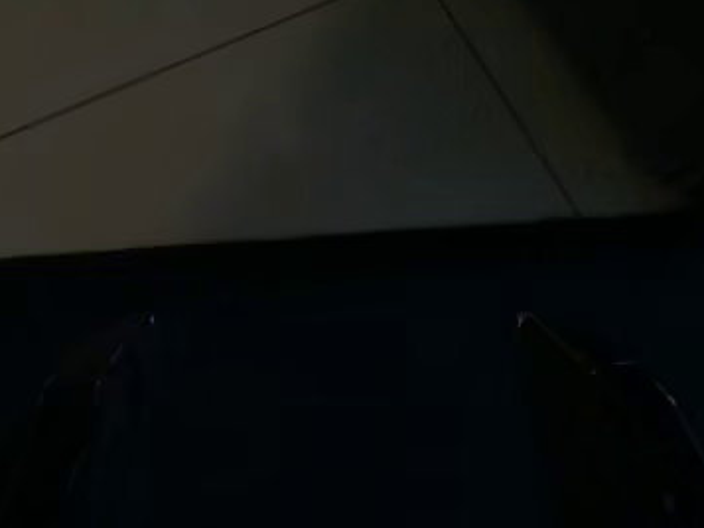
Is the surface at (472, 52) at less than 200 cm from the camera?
yes
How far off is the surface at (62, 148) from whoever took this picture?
approx. 78.8 cm
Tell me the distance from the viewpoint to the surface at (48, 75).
approx. 80.6 cm
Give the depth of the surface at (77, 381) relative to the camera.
approx. 8.5 cm
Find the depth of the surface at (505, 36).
approx. 86.1 cm
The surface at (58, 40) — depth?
approx. 81.7 cm
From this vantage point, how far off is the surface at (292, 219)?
approx. 79.5 cm
